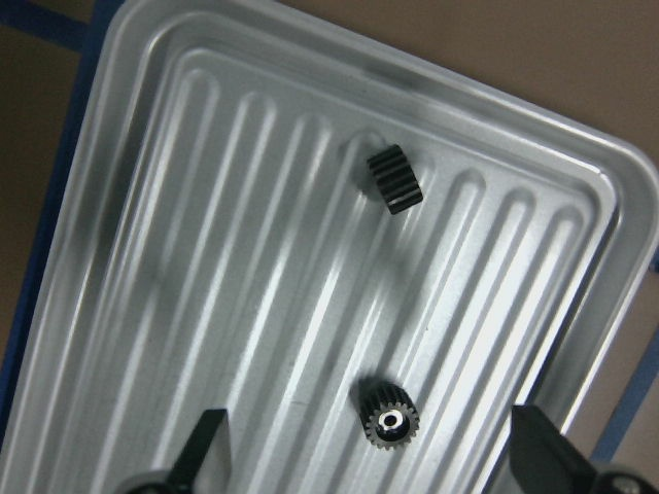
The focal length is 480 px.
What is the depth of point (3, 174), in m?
0.167
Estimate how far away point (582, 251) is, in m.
0.181
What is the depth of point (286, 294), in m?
0.179
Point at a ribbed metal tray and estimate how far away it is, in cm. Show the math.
Pixel: (234, 270)
Endpoints: (58, 227), (598, 364)
Apparent size = sqrt((598 - 58)^2 + (364 - 227)^2) = 557 px
Actual size ≈ 20.3 cm
Distance = focal length * actual size / apparent size = 480 * 20.3 / 557 = 17.5 cm
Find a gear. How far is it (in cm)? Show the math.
Pixel: (389, 416)
Endpoints: (363, 423), (414, 406)
Apparent size = sqrt((414 - 363)^2 + (423 - 406)^2) = 54 px
Actual size ≈ 2.0 cm
Distance = focal length * actual size / apparent size = 480 * 2.0 / 54 = 17.8 cm
